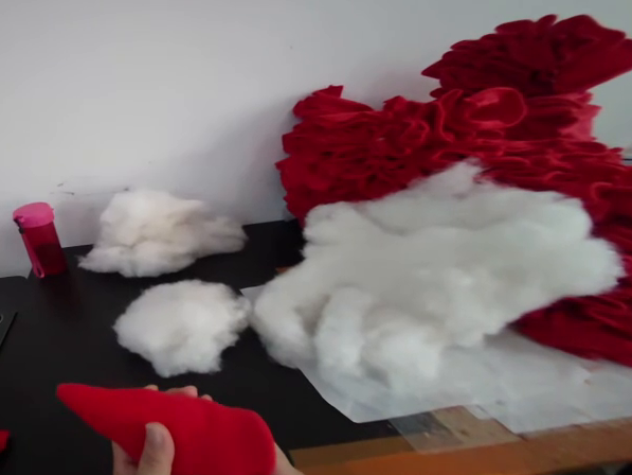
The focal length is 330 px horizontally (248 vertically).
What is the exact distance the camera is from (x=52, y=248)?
0.523 m

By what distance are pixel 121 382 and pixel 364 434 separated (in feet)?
0.840

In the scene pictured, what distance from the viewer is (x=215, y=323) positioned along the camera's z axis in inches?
17.06

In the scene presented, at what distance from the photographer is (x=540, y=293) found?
51.1 cm

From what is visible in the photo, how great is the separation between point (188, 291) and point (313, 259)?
185mm

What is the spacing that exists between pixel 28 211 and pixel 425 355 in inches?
24.15

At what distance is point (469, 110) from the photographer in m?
0.591

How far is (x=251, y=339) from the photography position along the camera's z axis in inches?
18.53

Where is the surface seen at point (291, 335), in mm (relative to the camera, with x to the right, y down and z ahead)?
(-29, 156, 461)

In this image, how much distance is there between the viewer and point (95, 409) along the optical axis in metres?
0.212

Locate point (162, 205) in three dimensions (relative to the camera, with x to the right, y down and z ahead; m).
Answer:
(-0.239, -0.070, 0.552)

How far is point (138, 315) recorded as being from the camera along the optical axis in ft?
1.401

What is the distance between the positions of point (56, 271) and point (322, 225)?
19.91 inches

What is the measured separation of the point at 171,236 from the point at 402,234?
332 mm

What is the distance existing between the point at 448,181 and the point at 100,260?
52.3 centimetres

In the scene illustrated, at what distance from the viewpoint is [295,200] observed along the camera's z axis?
2.463ft

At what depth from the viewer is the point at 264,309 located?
0.481 m

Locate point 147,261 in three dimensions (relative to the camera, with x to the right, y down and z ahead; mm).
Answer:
(-265, 65, 550)
